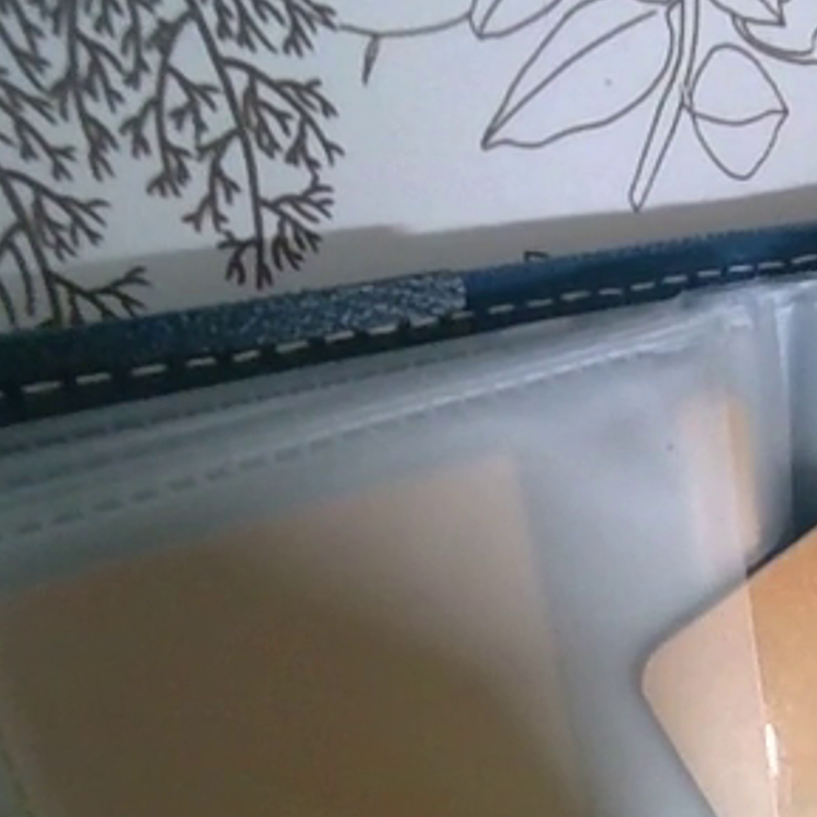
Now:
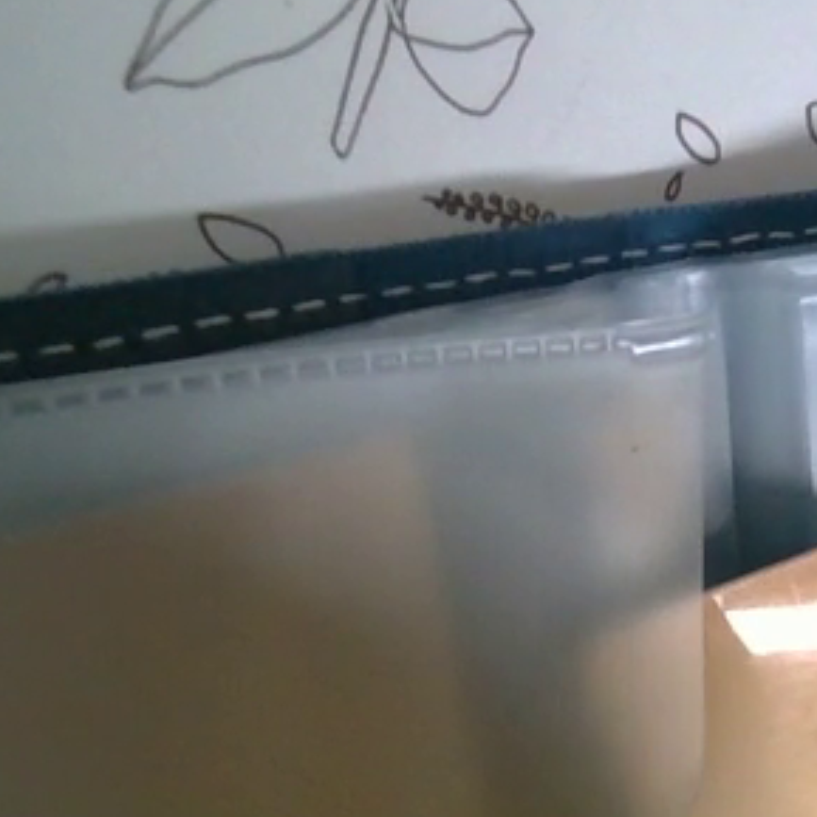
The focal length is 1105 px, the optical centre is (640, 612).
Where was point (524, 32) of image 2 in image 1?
[781, 112]
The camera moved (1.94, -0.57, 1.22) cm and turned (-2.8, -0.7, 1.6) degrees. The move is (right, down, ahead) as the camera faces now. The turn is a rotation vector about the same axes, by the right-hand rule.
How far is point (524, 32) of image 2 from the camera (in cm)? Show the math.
In image 1: (781, 112)
Lens distortion: small
Without the rotation = (781, 112) rotated by (2.8, 0.7, -1.6) degrees = (783, 40)
Parallax in x = 783 - 524 = 259 px
Pixels from centre = 783 - 640 = 143 px
Depth = (focal length · move right - pixels from centre · move ahead) / parallax = (1105 · 1.94 - 143 · 1.22) / 259 = (2143.7 - 174.46) / 259 = 1969.24 / 259 = 7.6 cm
